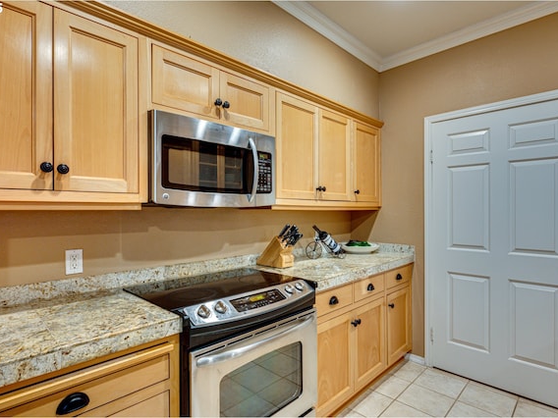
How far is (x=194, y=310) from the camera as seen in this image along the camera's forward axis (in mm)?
1262

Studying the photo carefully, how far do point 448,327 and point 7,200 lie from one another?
303cm

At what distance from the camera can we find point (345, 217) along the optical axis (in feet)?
10.6

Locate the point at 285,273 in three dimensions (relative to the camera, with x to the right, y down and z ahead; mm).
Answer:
(39, 402, 2011)

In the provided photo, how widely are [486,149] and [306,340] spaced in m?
2.02

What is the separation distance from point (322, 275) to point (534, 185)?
1668mm

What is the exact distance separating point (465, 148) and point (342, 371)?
195 centimetres

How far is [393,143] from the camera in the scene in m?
3.07

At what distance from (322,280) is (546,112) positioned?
6.49ft

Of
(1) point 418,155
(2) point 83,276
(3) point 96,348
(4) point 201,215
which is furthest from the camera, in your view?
(1) point 418,155

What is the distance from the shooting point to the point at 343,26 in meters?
2.62

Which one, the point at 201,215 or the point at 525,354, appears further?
the point at 525,354

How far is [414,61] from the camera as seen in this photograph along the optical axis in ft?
9.66

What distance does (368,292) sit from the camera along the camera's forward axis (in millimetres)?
2284

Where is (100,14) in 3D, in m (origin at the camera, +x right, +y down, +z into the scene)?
(-0.73, -0.80, 1.31)

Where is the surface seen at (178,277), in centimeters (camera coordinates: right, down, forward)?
(-58, 39, 184)

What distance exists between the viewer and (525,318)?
2357 millimetres

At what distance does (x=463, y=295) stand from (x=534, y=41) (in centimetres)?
196

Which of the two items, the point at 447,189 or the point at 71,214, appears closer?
the point at 71,214

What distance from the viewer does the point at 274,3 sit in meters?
2.26

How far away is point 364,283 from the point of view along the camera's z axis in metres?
2.24

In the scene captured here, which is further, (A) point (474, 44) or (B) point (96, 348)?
(A) point (474, 44)

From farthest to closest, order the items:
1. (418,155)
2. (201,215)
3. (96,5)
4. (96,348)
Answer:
(418,155) > (201,215) > (96,5) > (96,348)
